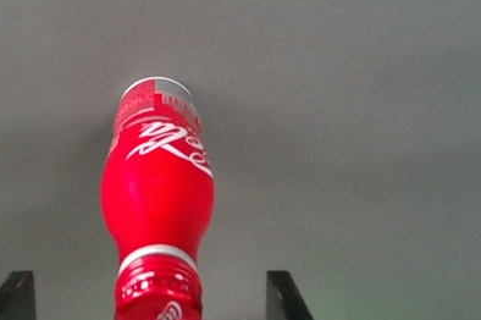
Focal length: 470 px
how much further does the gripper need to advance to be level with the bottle around 0.030 m
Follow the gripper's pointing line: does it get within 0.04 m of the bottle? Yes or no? yes
